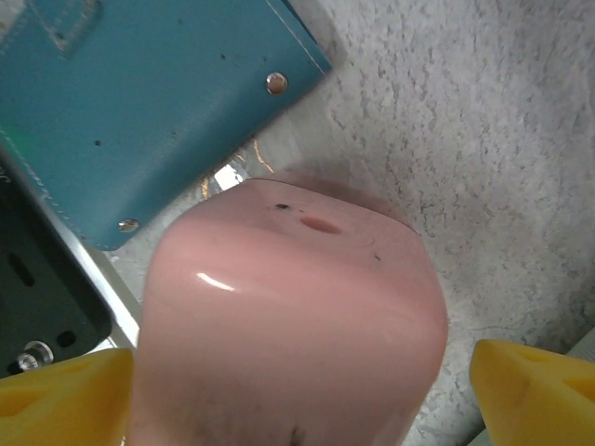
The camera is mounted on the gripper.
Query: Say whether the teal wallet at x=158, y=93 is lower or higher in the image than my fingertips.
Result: higher
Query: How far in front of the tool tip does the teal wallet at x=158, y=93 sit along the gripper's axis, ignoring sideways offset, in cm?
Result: 4.9
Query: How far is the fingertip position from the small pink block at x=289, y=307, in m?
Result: 0.043
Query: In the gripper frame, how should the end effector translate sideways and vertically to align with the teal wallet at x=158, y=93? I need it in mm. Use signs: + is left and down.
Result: (+44, -61)
